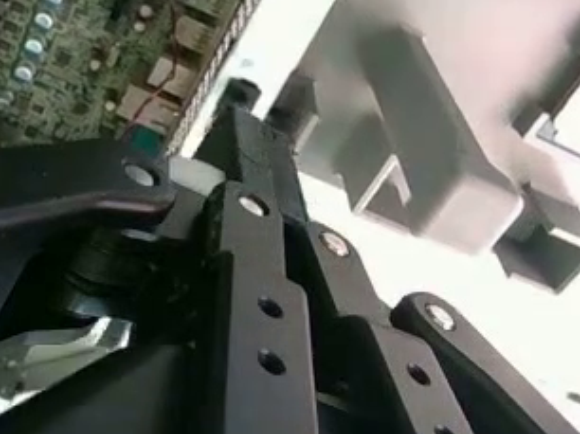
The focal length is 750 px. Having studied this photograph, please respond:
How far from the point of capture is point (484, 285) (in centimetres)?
46.1

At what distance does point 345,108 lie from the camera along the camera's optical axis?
0.384 m

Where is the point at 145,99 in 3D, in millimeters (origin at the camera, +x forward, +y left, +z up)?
(327, 65, 52)

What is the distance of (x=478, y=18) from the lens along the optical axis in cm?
36.2

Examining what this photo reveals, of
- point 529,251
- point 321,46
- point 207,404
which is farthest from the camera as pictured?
point 529,251

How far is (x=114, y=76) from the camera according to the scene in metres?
0.350

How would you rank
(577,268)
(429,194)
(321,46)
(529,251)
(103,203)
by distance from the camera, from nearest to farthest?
(103,203)
(429,194)
(321,46)
(577,268)
(529,251)

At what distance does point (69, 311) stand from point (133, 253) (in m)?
0.012

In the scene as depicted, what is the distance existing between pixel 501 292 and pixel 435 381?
0.383 meters

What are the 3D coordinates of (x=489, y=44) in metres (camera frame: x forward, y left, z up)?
(0.370, -0.095, 0.083)

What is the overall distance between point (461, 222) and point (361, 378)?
16.5cm

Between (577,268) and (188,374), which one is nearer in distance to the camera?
(188,374)

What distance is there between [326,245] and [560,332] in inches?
15.64

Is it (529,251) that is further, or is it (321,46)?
(529,251)

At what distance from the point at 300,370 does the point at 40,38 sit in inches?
11.54

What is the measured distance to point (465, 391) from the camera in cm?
11.1

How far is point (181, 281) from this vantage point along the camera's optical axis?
0.110m

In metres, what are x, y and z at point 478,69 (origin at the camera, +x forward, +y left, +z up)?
(0.377, -0.091, 0.072)

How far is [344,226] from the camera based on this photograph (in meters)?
0.428

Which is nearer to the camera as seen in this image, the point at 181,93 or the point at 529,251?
the point at 181,93

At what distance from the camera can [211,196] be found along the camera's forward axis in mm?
124

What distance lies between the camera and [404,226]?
0.382m

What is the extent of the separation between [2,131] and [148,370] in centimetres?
30.1
